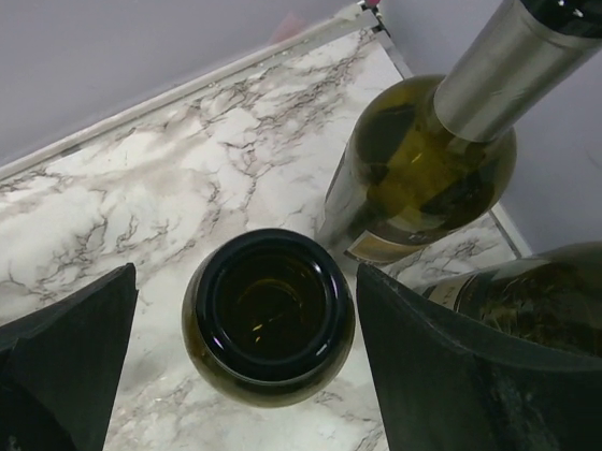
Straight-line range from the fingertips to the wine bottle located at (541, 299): 127 mm.
